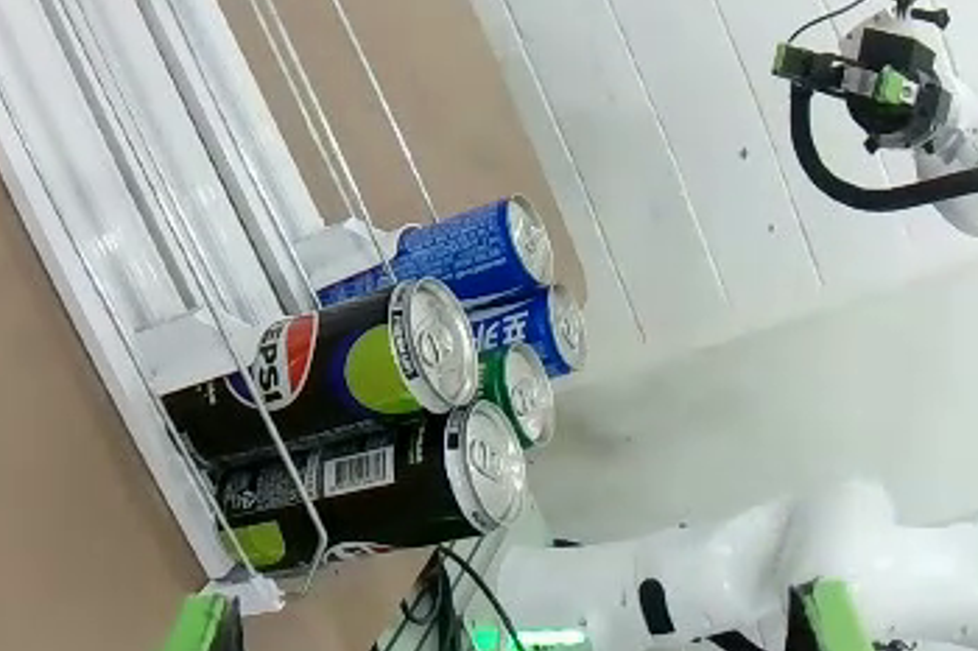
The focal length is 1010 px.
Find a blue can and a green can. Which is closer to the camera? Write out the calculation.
Blue can: pixel (487, 250), depth ~ 52.3 cm
Green can: pixel (512, 370), depth ~ 46.7 cm
Comparison: 46.7 < 52.3
Answer: green can
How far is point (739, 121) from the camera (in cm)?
183.6
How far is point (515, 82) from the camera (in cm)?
201.6
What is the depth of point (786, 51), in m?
0.751
